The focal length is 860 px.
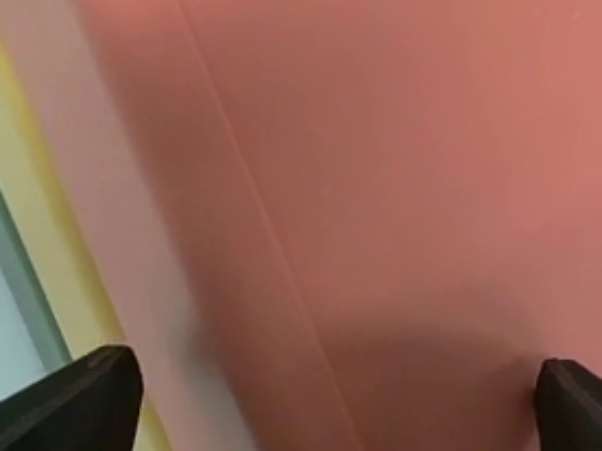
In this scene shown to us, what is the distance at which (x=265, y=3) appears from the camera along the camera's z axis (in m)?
0.133

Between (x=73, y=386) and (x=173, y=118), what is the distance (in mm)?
41

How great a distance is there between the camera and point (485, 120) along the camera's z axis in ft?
0.480

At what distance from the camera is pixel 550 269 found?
0.147 metres

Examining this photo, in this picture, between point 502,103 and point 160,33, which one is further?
point 502,103

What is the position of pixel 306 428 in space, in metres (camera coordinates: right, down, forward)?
(0.001, 0.029, 0.120)

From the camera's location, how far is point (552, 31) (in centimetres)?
15.6

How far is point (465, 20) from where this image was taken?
5.84 inches

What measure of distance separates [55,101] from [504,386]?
88 mm

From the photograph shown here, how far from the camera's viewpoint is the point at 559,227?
0.149 metres

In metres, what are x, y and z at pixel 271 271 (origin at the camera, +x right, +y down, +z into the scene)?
(-0.004, 0.007, 0.121)

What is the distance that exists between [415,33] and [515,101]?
2.2 centimetres

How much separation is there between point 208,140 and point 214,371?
0.033 m

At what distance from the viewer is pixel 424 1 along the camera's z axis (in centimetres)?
14.5

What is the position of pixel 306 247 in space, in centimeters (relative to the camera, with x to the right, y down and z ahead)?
(0.1, 0.3, 12.9)

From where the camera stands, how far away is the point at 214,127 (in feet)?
0.400

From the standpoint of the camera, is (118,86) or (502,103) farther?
(502,103)

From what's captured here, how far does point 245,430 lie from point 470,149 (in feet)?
0.197

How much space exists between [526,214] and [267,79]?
0.051 meters

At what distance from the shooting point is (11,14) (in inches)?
6.00
